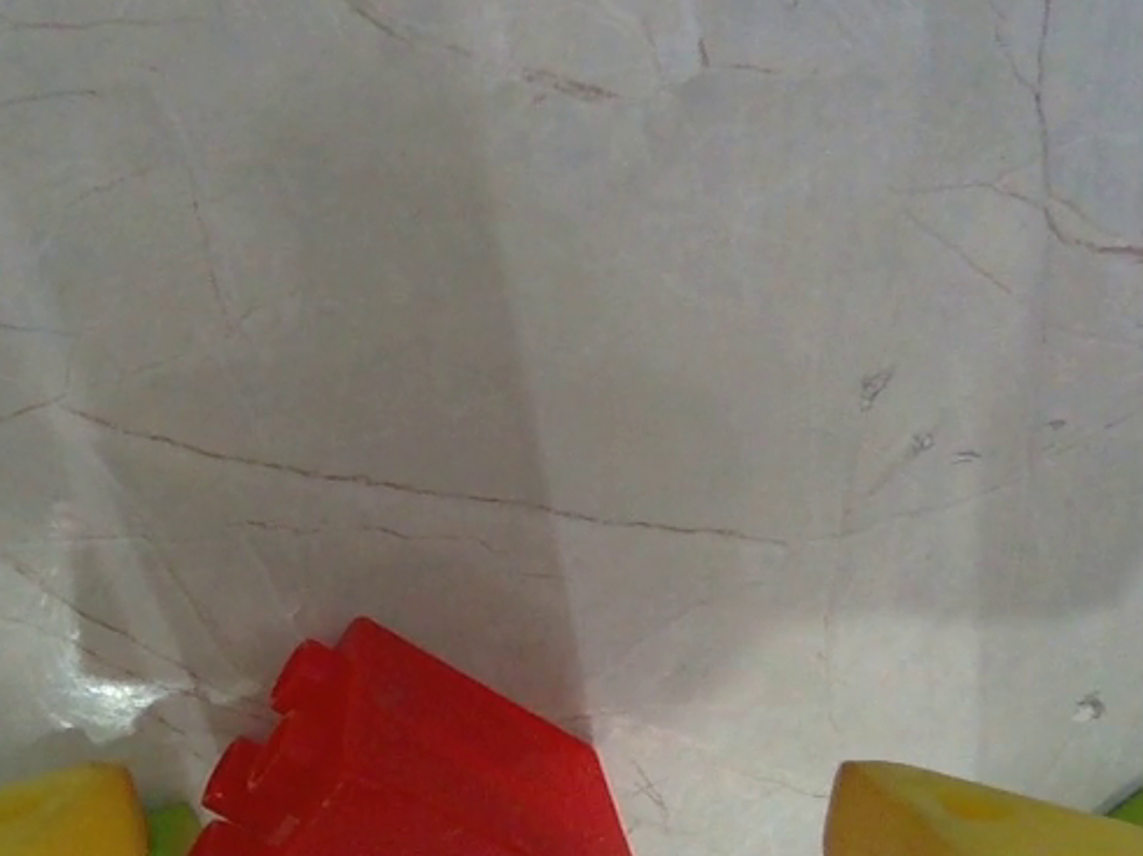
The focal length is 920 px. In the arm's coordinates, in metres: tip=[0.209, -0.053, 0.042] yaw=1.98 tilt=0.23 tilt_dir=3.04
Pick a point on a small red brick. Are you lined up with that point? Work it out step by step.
Small red brick: at (421, 850)
Going straight down, the gripper lands at: (481, 813)
Offset right in the picture ~ -0.007 m
Offset up in the picture ~ -0.001 m
Picture right, in the arm's axes = (cos(yaw), sin(yaw)) = (cos(1.98), sin(1.98)) = (-0.398, 0.917)
Picture up, in the arm's axes = (-sin(yaw), cos(yaw)) = (-0.917, -0.398)
Move = offset right * picture right + offset up * picture up = -0.007 * (-0.398, 0.917) + (-0.001) * (-0.917, -0.398) = (0.004, -0.006) m
New position = tip + move = (0.209, -0.053) + (0.004, -0.006) = (0.213, -0.059) m
Distance to move = sqrt(0.004**2 + (-0.006)**2) = 0.007 m
Lined up (within 0.02 m)? 0.007 < 0.02, so yes
